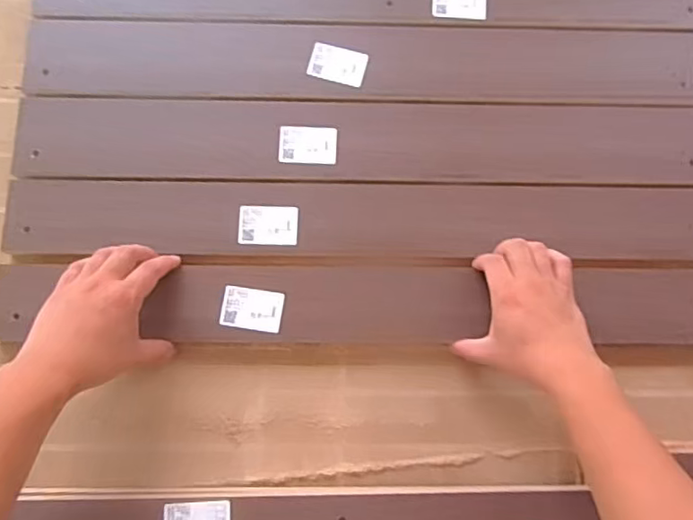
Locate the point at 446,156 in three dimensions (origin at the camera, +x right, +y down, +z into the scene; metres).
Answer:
(0.111, -0.115, 0.620)

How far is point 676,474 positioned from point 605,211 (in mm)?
306

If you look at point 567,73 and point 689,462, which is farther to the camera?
point 567,73

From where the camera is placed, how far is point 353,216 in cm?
62.7

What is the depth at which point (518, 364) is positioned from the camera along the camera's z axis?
50.1 cm

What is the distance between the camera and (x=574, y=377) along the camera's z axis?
0.469 meters

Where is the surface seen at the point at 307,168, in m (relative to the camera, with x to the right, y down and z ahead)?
(-0.042, -0.100, 0.616)

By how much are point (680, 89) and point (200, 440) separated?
25.86 inches

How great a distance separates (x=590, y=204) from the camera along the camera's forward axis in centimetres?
61.8

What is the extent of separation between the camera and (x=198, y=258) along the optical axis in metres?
0.605

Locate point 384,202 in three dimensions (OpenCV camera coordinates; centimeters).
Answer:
(4.2, -6.5, 62.9)

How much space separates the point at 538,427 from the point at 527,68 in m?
0.401

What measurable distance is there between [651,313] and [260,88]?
0.494 m

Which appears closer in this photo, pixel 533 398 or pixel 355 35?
pixel 533 398

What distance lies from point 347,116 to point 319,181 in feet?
0.254

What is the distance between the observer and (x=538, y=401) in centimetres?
57.0

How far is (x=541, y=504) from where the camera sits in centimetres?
54.7

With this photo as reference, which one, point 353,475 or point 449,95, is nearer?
point 353,475

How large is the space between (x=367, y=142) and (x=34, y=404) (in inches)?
15.50

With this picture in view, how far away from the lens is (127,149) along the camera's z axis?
2.065 ft

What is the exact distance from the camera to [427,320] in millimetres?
598
